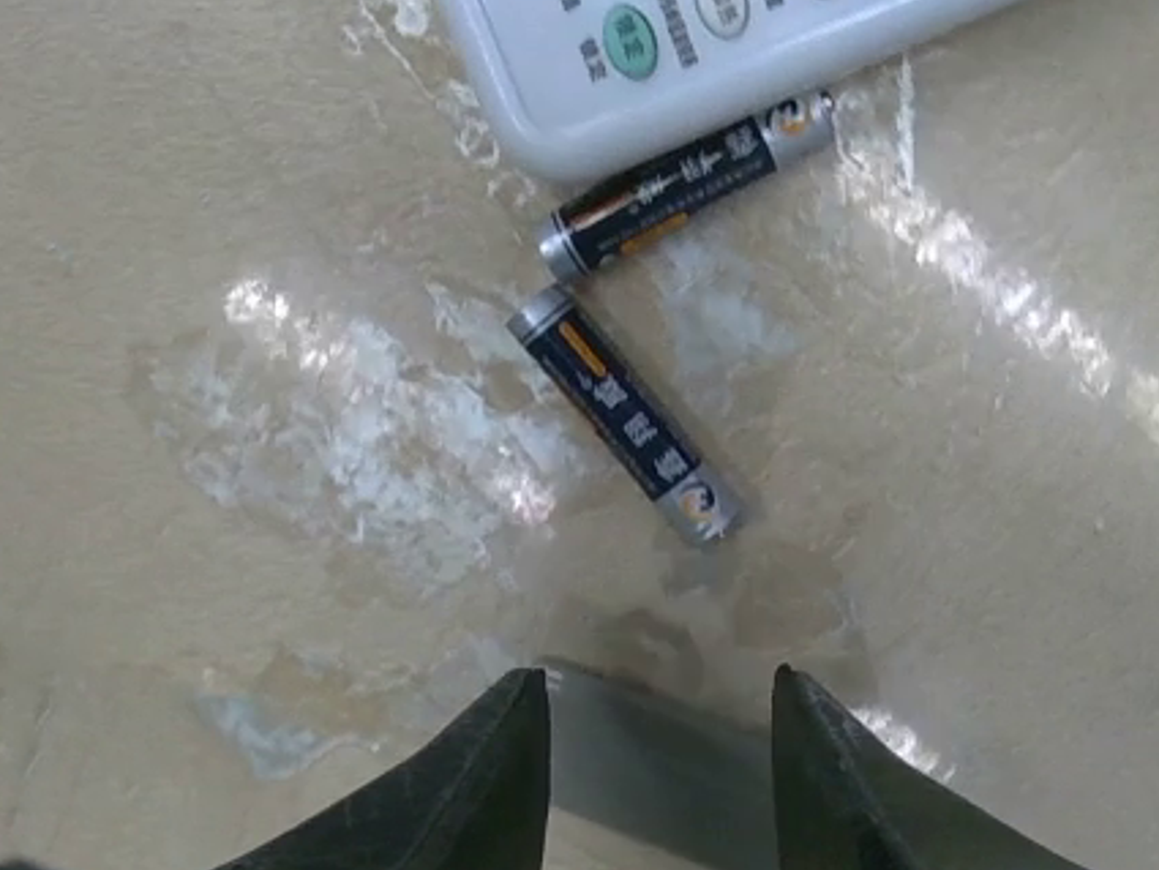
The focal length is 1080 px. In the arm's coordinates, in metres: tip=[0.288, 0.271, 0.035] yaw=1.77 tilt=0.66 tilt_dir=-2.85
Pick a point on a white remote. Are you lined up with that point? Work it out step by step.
White remote: at (625, 20)
Spot straight below the gripper: (668, 645)
Gap right in the picture ≈ -0.002 m
Gap up in the picture ≈ 0.084 m
Picture right, in the arm's axes = (cos(yaw), sin(yaw)) = (cos(1.77), sin(1.77)) = (-0.198, 0.980)
Picture up, in the arm's axes = (-sin(yaw), cos(yaw)) = (-0.980, -0.198)
Move = gap right * picture right + gap up * picture up = -0.002 * (-0.198, 0.980) + 0.084 * (-0.980, -0.198) = (-0.082, -0.019) m
Target = tip + move = (0.288, 0.271) + (-0.082, -0.019) = (0.206, 0.252) m
Distance to move = sqrt((-0.082)^2 + (-0.019)^2) = 0.084 m
Lined up (within 0.02 m)? 0.084 >= 0.02, so no
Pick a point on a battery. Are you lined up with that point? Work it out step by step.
Battery: at (655, 197)
Spot straight below the gripper: (668, 645)
Gap right in the picture ≈ -0.001 m
Gap up in the picture ≈ 0.066 m
Picture right, in the arm's axes = (cos(yaw), sin(yaw)) = (cos(1.77), sin(1.77)) = (-0.198, 0.980)
Picture up, in the arm's axes = (-sin(yaw), cos(yaw)) = (-0.980, -0.198)
Move = gap right * picture right + gap up * picture up = -0.001 * (-0.198, 0.980) + 0.066 * (-0.980, -0.198) = (-0.064, -0.014) m
Target = tip + move = (0.288, 0.271) + (-0.064, -0.014) = (0.224, 0.257) m
Distance to move = sqrt((-0.064)^2 + (-0.014)^2) = 0.066 m
Lined up (within 0.02 m)? 0.066 >= 0.02, so no
